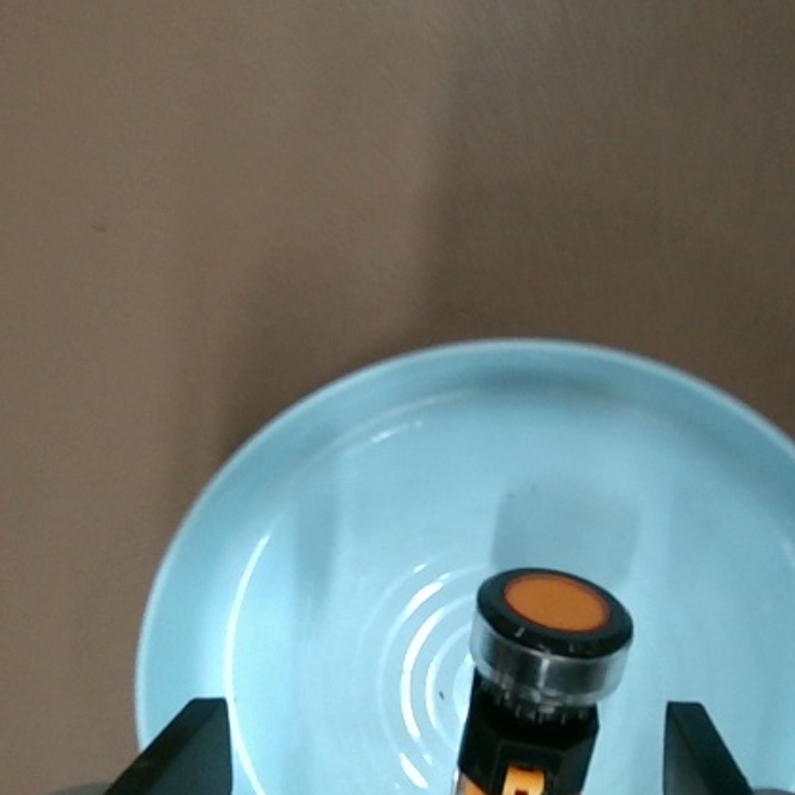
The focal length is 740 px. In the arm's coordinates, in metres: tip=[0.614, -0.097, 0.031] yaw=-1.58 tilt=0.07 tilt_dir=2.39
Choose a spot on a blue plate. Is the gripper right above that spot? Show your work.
Blue plate: at (263, 573)
Where the gripper would land: (459, 690)
Offset right in the picture ≈ -0.048 m
Offset up in the picture ≈ 0.033 m
Picture right, in the arm's axes = (cos(yaw), sin(yaw)) = (cos(-1.58), sin(-1.58)) = (-0.009, -1.000)
Picture up, in the arm's axes = (-sin(yaw), cos(yaw)) = (1.000, -0.009)
Move = offset right × picture right + offset up × picture up = -0.048 × (-0.009, -1.000) + 0.033 × (1.000, -0.009) = (0.033, 0.048) m
New position = tip + move = (0.614, -0.097) + (0.033, 0.048) = (0.647, -0.049) m
Distance to move = √(0.033² + 0.048²) = 0.058 m
Lined up (within 0.02 m)? 0.058 ≥ 0.02, so no
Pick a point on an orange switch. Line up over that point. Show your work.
Orange switch: at (537, 714)
Where the gripper would land: (459, 690)
Offset right in the picture ≈ 0.019 m
Offset up in the picture ≈ 0.011 m (measured in the arm's xy plane; from this camera angle, the point appears below the landing spot)
Picture right, in the arm's axes = (cos(yaw), sin(yaw)) = (cos(-1.58), sin(-1.58)) = (-0.009, -1.000)
Picture up, in the arm's axes = (-sin(yaw), cos(yaw)) = (1.000, -0.009)
Move = offset right × picture right + offset up × picture up = 0.019 × (-0.009, -1.000) + 0.011 × (1.000, -0.009) = (0.011, -0.019) m
New position = tip + move = (0.614, -0.097) + (0.011, -0.019) = (0.625, -0.116) m
Distance to move = √(0.011² + (-0.019)²) = 0.022 m
Already lined up (within 0.02 m)? 0.022 ≥ 0.02, so no
